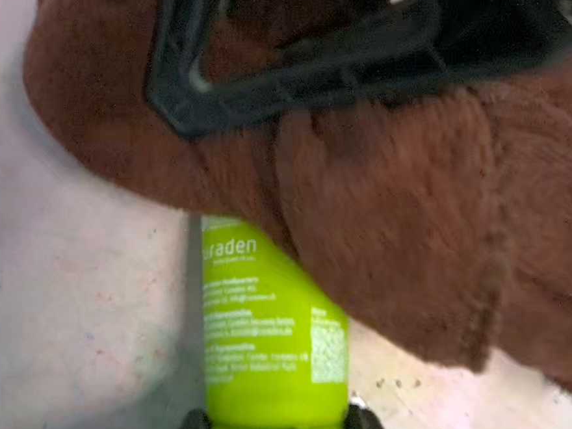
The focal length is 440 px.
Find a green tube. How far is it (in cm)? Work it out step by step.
Pixel: (277, 331)
Edges: (206, 374), (347, 372)
Apparent size = √((347 − 206)² + (374 − 372)²) = 141 px
Real size ≈ 2.8 cm
Distance from the camera = focal length × real size / apparent size = 440 × 2.8 / 141 = 8.7 cm
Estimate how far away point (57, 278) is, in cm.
10.7
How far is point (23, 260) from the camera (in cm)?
10.8
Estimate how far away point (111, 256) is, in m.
0.11
